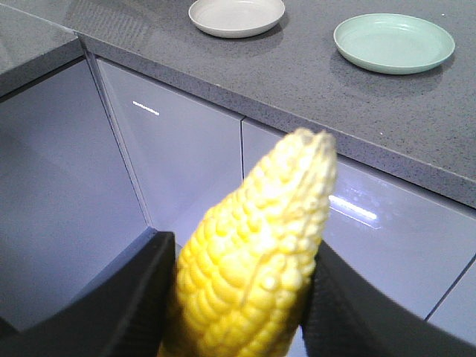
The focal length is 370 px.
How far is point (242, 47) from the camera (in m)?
0.72
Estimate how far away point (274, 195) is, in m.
0.09
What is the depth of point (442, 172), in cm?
47.6
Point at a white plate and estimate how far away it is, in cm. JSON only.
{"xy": [232, 18], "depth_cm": 81.6}
